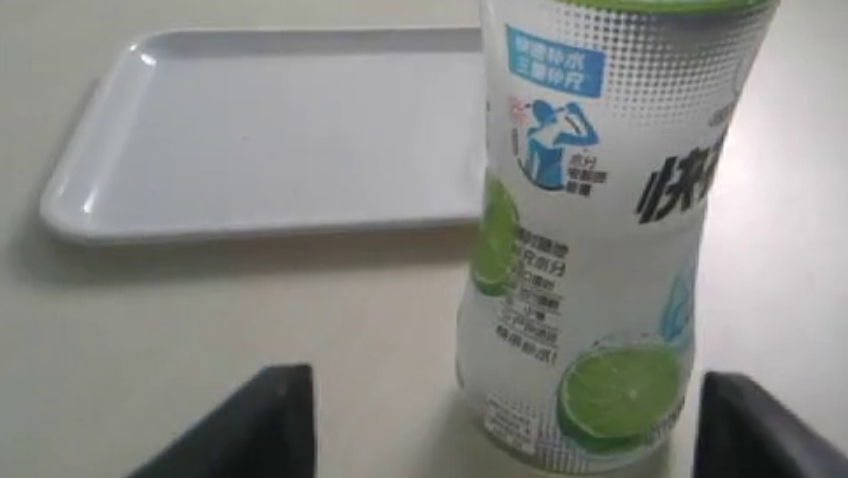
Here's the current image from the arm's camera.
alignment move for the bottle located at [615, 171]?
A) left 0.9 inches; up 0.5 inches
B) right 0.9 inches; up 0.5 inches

B

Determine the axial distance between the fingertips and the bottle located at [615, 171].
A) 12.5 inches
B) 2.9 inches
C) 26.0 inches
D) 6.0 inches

B

